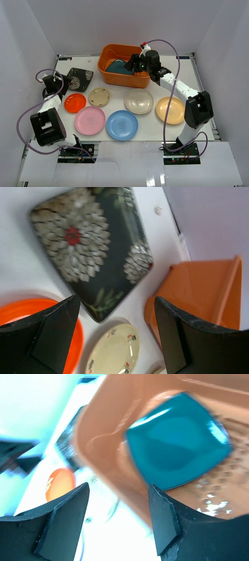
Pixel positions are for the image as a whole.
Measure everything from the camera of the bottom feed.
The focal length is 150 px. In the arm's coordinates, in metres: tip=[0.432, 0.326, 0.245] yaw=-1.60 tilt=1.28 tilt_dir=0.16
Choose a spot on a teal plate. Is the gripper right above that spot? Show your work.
Teal plate: at (179, 452)
Spot straight below the gripper: (172, 506)
Gap right in the image ≈ 0.032 m
Gap up in the image ≈ 0.102 m
Image right, in the arm's axes = (cos(yaw), sin(yaw)) = (cos(-1.60), sin(-1.60)) = (-0.029, -1.000)
Image up, in the arm's axes = (-sin(yaw), cos(yaw)) = (1.000, -0.029)
Move = gap right × image right + gap up × image up = 0.032 × (-0.029, -1.000) + 0.102 × (1.000, -0.029) = (0.101, -0.035) m
Target = tip + move = (0.432, 0.326) + (0.101, -0.035) = (0.533, 0.291) m
Length of the move = √(0.101² + (-0.035)²) = 0.107 m
Lined up (within 0.02 m)? 0.107 ≥ 0.02, so no
